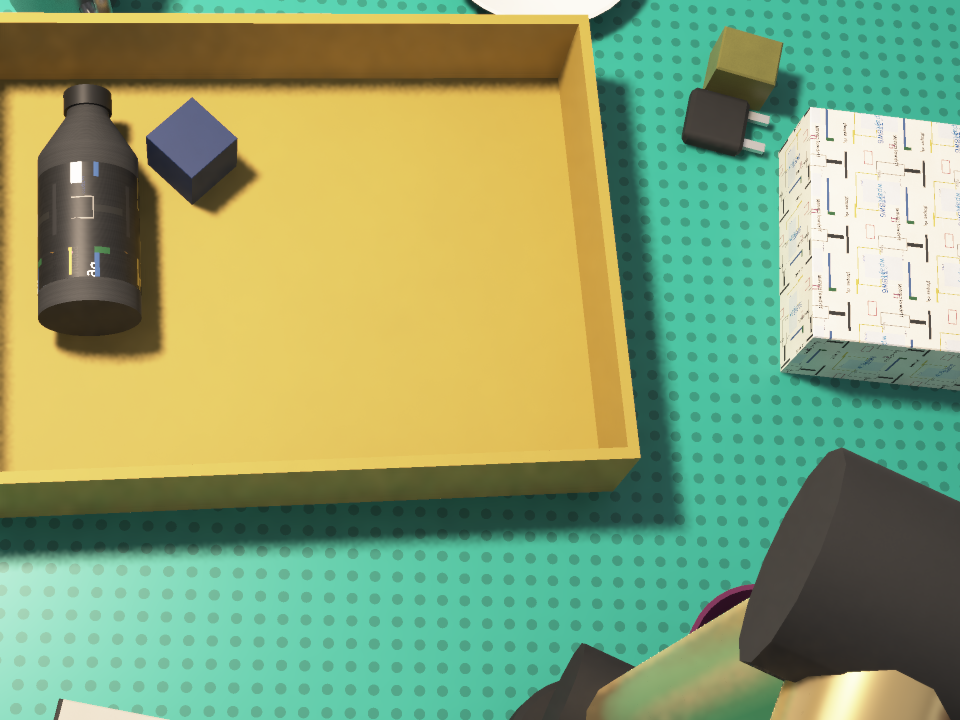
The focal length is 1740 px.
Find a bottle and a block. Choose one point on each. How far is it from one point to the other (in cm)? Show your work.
Bottle: pixel (88, 222), depth ≈ 104.3 cm
Block: pixel (743, 66), depth ≈ 117.6 cm
Gap across the image ≈ 42.9 cm
Depth gap = 117.6 - 104.3 = 13.3 cm
Straight-line distance = √(gap across the image² + depth gap²) = √(42.9² + 13.3²) = 44.9 cm
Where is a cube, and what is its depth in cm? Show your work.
Location: (191, 150)
Edges: (163, 122), (220, 179)
Size in the image = √((220 - 163)² + (179 - 122)²) = 81 px
Physical size ≈ 5.2 cm
Distance from the camera = focal length × physical size / size in the image = 1740 × 5.2 / 81 = 111.7 cm
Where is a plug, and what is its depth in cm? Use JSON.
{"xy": [720, 123], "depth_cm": 118.8}
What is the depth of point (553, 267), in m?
1.15
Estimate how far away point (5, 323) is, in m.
1.08
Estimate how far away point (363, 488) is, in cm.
104.7
